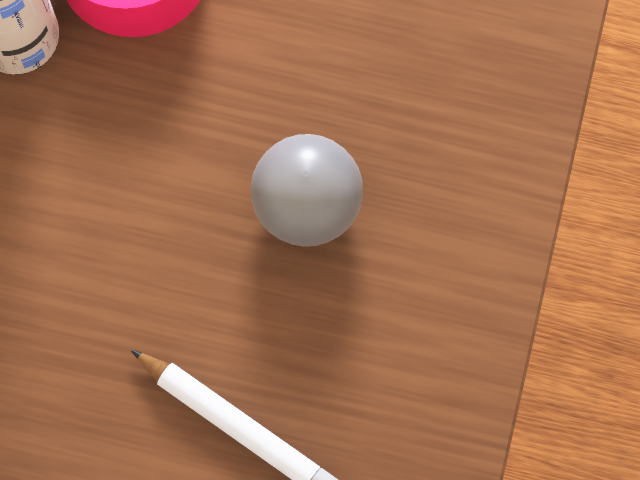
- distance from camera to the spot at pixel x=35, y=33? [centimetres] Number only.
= 116
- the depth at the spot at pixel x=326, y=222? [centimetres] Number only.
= 113
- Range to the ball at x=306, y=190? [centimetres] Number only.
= 112
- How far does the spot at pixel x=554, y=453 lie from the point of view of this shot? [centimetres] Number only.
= 207
